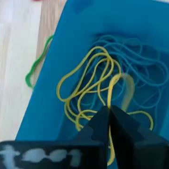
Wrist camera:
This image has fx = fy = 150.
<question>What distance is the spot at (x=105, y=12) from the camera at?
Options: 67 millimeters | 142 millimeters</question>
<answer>142 millimeters</answer>
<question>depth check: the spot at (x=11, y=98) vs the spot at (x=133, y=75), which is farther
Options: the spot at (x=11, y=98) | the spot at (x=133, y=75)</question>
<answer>the spot at (x=11, y=98)</answer>
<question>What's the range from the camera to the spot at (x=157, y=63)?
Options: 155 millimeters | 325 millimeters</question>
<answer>155 millimeters</answer>
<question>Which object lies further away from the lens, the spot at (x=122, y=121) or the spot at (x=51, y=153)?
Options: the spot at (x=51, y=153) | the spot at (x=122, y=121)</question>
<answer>the spot at (x=122, y=121)</answer>
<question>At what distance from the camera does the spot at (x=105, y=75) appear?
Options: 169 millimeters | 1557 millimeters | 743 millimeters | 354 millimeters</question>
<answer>169 millimeters</answer>
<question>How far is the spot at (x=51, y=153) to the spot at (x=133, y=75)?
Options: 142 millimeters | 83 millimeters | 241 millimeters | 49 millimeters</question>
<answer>142 millimeters</answer>
